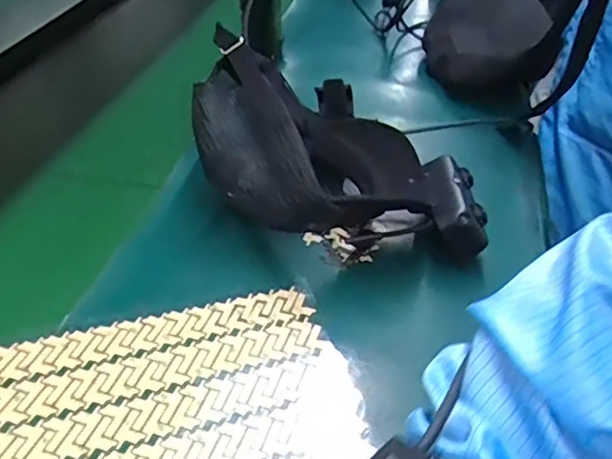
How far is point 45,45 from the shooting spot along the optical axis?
0.857m

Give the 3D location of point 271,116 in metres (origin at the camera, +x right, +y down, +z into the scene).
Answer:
(-0.027, -0.089, 0.474)

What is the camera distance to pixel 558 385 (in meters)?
0.230

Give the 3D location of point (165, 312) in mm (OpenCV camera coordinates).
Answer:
(-104, 61, 441)

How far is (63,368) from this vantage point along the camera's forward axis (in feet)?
1.312

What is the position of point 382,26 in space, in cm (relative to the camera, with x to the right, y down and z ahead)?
(11.8, -31.2, 91.9)

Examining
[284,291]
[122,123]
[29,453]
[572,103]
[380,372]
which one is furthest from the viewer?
[572,103]

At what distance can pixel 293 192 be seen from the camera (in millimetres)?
438

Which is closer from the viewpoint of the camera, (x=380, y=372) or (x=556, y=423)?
(x=556, y=423)

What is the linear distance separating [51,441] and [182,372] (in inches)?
3.45

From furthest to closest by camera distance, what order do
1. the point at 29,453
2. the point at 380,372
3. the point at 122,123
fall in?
the point at 122,123 > the point at 380,372 > the point at 29,453

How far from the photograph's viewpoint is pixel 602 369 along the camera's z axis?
0.757 ft

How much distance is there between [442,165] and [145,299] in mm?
278

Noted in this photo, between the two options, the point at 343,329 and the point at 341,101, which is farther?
the point at 341,101

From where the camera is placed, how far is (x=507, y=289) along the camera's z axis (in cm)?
28.0

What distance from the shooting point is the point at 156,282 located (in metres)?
0.461

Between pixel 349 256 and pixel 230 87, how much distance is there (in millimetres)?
173

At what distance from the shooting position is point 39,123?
2.311ft

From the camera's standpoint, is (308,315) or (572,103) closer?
(308,315)

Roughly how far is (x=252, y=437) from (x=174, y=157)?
30.6 cm

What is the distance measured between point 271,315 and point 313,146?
0.184m

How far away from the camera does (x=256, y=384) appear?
0.397m

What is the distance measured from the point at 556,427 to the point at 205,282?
29.3 centimetres
